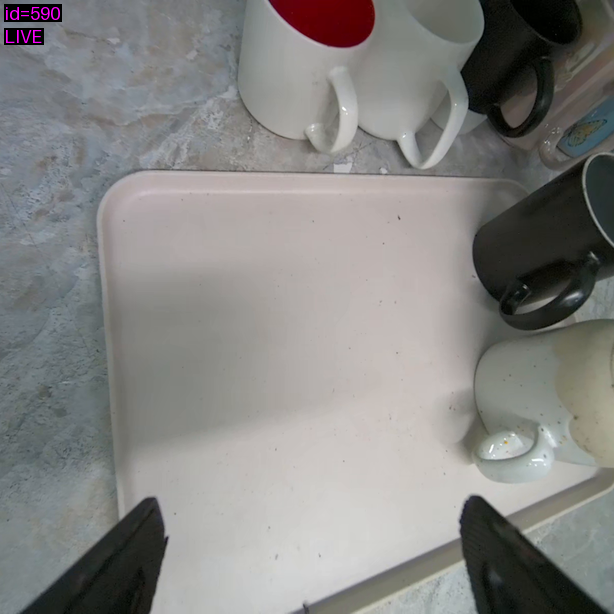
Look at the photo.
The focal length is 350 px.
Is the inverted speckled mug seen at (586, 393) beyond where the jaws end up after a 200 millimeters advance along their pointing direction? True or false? false
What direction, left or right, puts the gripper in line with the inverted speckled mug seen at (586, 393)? right
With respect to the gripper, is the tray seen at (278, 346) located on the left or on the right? left
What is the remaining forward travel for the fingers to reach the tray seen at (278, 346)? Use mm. 138 millimeters
